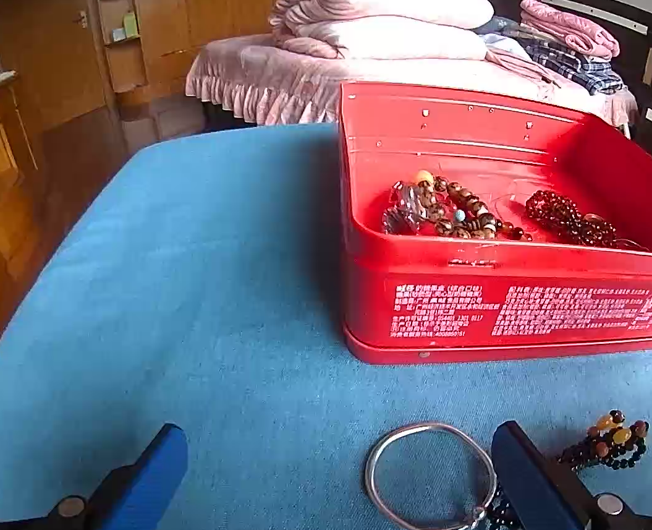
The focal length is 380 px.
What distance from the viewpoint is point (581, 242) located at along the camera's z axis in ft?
0.704

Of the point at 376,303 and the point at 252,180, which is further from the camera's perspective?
the point at 252,180

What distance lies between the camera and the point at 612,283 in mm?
125

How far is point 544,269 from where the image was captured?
12.3 centimetres

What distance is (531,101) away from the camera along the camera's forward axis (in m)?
0.283

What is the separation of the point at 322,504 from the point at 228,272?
0.138m

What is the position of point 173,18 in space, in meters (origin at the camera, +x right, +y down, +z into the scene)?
(-1.228, -2.051, 2.436)

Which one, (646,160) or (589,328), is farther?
(646,160)

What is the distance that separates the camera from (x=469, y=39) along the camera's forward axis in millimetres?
1104

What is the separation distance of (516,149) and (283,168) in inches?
8.49

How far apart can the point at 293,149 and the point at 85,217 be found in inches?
7.69

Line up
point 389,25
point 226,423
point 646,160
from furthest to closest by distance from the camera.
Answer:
point 389,25 → point 646,160 → point 226,423

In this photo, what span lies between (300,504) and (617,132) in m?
0.363

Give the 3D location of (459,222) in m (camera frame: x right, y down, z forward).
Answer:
(0.083, -0.028, 0.228)

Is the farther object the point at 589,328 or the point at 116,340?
the point at 116,340

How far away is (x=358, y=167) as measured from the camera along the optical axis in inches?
12.13

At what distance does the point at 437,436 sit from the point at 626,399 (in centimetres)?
10.4

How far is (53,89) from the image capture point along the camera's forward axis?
2.551m

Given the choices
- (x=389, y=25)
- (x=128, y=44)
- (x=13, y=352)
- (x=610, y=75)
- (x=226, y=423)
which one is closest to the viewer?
(x=226, y=423)

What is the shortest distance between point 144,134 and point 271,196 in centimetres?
247.7

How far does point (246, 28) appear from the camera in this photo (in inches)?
109.48

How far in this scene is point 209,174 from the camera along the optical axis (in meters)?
0.312

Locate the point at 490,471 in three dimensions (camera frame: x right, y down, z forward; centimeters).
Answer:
(6.2, 7.6, 11.8)
